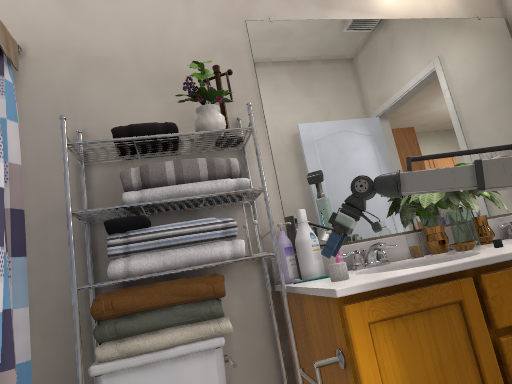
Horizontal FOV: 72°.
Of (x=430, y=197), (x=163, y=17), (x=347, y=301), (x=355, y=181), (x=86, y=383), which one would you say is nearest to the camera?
(x=347, y=301)

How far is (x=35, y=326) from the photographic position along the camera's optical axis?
3.841 feet

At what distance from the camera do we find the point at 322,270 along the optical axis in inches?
51.56

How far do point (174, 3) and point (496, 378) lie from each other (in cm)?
177.7

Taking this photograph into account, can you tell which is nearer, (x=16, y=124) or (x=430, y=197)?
(x=16, y=124)

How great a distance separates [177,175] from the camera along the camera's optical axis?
1.167 metres

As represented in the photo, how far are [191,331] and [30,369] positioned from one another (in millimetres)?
502

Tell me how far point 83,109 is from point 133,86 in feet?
0.708

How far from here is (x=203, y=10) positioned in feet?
5.240

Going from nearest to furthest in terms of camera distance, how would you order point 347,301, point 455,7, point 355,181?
point 347,301 → point 355,181 → point 455,7

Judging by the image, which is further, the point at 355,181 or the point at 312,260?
the point at 312,260

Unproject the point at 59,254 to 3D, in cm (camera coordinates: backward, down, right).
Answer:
(-123.7, 22.1, -69.5)

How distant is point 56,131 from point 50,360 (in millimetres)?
812

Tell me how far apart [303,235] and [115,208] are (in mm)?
661

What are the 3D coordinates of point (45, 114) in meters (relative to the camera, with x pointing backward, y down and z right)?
(-1.343, -0.297, -0.808)

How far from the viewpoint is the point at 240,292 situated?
4.369 feet

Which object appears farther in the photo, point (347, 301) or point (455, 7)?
point (455, 7)

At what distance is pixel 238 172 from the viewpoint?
48.05 inches

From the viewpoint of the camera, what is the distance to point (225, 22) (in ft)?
5.268

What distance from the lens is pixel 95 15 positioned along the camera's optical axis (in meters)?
1.484

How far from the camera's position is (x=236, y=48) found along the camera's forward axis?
1.584m

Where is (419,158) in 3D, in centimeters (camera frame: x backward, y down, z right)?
(-97.7, -9.4, 45.7)

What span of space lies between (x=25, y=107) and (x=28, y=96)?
0.154ft
